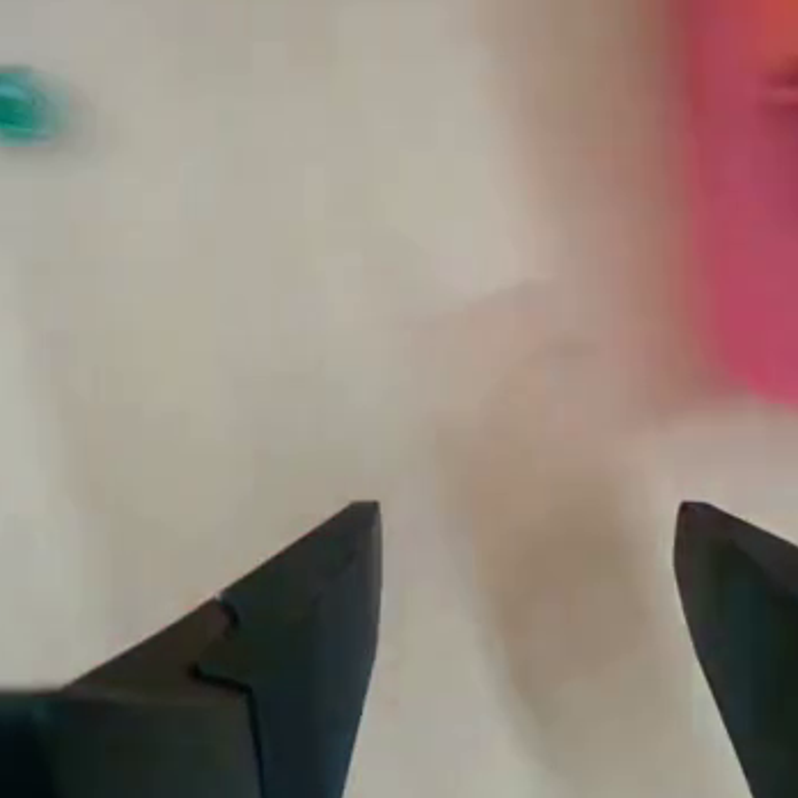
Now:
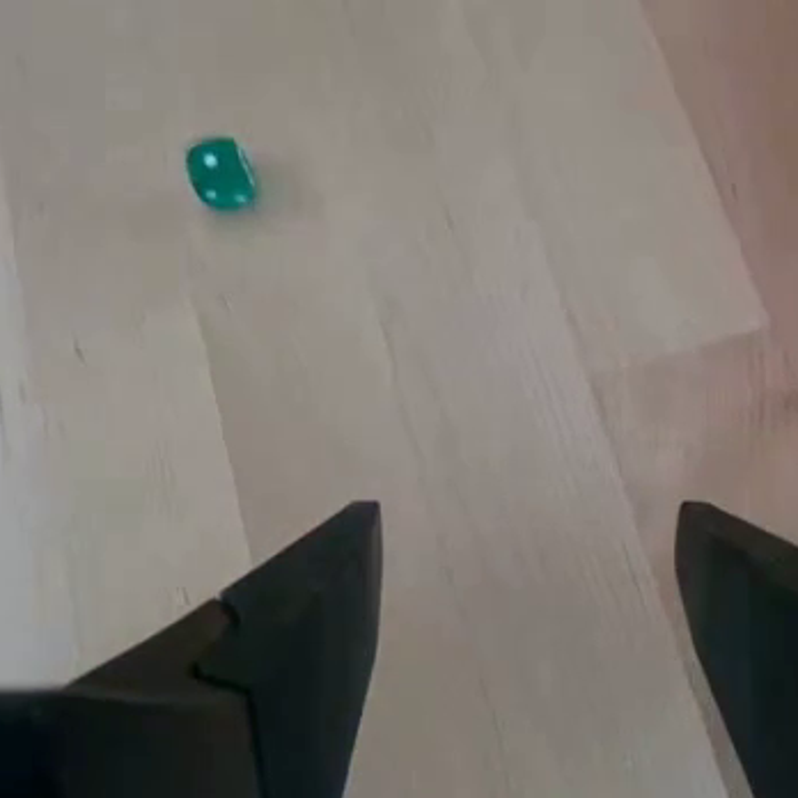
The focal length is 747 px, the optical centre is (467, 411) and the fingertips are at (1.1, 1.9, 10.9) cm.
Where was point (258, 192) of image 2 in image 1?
[46, 123]
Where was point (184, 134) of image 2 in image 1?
out of view
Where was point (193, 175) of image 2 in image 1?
out of view
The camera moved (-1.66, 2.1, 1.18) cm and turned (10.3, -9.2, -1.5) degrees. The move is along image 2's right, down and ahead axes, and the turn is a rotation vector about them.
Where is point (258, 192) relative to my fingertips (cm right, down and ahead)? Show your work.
In image 1: (46, 123)
Lens distortion: small
Without the rotation = (46, 123) rotated by (-10.3, 9.2, 1.5) degrees = (213, 275)
Shift in y = 275 - 192 = 83 px
Pixels from centre = 275 - 411 = -136 px
Depth = (focal length × move down - pixels from centre × move ahead) / shift = (747 × 2.1 - (-136) × 1.18) / 83 = (1568.7 - (-160.48)) / 83 = 1729.18 / 83 = 20.8 cm
Right of the camera = (x - centre x) × depth / focal length = (258 - 467) × 20.8 / 747 = -5.8 cm
Down from the camera = (y - centre y) × depth / focal length = (192 - 411) × 20.8 / 747 = -6.1 cm
Offset = (right, down, depth) - fingertips = (-5.8, -6.1, 20.8) - (1.1, 1.9, 10.9) = (-6.9, -8.0, 9.9) cm
Between the fingers? no
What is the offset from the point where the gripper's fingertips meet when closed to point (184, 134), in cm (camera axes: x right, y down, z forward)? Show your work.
In image 1: out of view, so can't triangulate
Estimated depth ≈ 20.8 cm
Right of the camera = (x - centre x) × depth / focal length = (184 - 467) × 20.8 / 747 = -7.9 cm
Down from the camera = (y - centre y) × depth / focal length = (134 - 411) × 20.8 / 747 = -7.7 cm
Offset = (right, down, depth) - fingertips = (-7.9, -7.7, 20.8) - (1.1, 1.9, 10.9) = (-9.0, -9.6, 9.9) cm
Between the fingers? no
